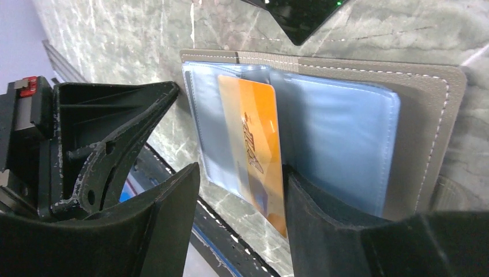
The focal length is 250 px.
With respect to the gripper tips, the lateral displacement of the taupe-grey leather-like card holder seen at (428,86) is 68 mm right.
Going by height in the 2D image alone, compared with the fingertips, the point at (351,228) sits lower.
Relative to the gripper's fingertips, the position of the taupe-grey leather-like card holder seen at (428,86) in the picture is higher.
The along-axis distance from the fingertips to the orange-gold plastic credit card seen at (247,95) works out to 18 mm.
